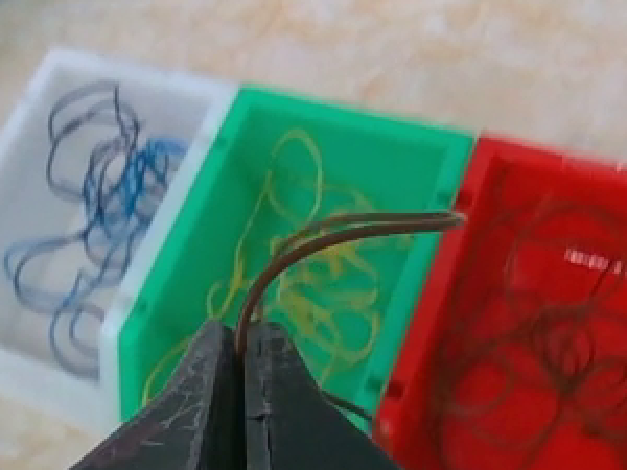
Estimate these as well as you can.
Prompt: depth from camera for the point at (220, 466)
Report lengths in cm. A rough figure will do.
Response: About 9 cm

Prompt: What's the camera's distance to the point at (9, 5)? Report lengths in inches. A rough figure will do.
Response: About 25 in

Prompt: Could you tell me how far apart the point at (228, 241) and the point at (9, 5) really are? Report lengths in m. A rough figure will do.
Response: About 0.30 m

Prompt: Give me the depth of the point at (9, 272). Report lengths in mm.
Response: About 486 mm

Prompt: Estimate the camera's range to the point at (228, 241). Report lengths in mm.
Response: About 454 mm

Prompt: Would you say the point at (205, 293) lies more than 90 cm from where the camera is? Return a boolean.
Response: False

